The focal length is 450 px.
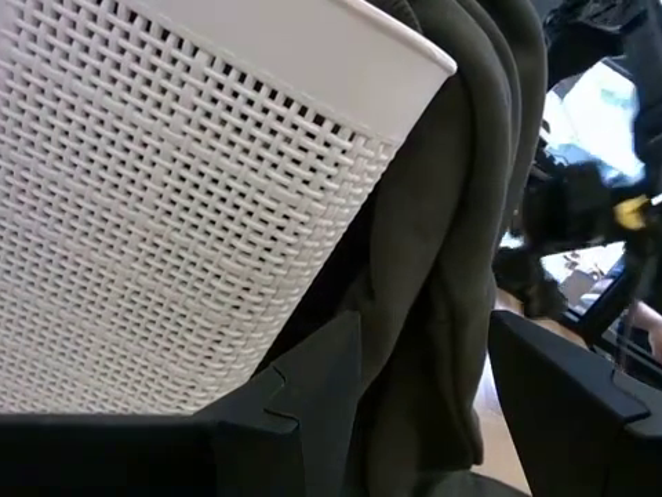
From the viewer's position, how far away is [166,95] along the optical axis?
106 mm

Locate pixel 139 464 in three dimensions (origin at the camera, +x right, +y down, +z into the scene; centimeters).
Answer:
(-1.5, 1.7, 3.7)

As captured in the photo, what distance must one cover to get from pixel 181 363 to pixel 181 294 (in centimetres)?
2.4

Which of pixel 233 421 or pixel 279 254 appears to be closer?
pixel 233 421

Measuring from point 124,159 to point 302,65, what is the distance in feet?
0.165

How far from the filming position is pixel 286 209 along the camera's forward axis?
11.5 centimetres

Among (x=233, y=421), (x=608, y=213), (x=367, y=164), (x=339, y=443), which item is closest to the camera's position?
(x=233, y=421)

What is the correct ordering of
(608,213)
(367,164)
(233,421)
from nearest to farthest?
(233,421) → (367,164) → (608,213)

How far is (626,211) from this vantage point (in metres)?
0.352

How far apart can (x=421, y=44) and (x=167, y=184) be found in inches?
2.72

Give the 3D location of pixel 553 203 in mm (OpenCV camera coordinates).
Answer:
(195, -39, 373)

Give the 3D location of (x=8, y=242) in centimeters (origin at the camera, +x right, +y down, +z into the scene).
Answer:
(-8.7, -0.2, 13.0)

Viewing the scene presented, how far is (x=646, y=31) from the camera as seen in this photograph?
415 millimetres

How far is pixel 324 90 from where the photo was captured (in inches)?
3.93

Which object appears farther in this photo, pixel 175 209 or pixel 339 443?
pixel 175 209

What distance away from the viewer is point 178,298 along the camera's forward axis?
5.09 inches

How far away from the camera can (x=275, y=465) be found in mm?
51

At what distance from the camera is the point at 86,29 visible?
102 millimetres

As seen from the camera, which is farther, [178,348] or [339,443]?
[178,348]

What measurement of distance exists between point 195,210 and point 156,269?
0.022m

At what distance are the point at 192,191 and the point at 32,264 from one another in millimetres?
54

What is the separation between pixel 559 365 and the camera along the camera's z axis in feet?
0.228
